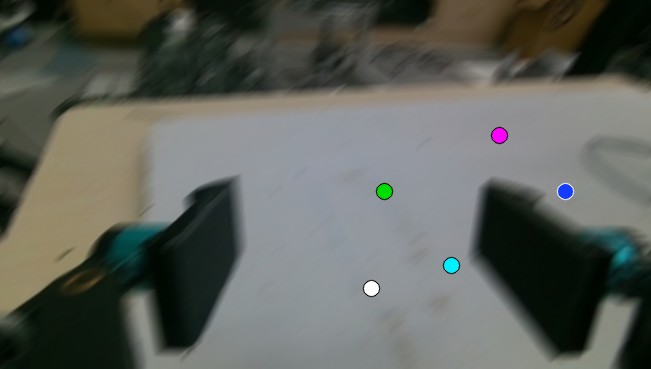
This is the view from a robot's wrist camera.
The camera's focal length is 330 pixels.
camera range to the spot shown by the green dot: 30.0 centimetres
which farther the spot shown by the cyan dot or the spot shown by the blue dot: The spot shown by the blue dot
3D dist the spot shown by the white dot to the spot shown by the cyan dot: 6.6 centimetres
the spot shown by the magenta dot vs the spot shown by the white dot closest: The spot shown by the white dot
